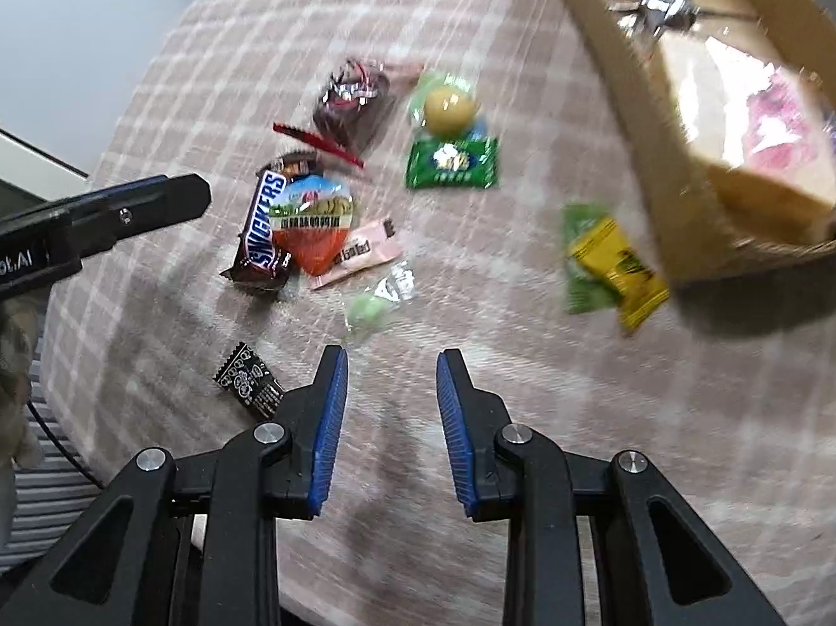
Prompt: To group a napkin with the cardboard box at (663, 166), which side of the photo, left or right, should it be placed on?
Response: right

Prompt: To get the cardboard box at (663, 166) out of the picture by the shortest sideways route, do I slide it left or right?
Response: right

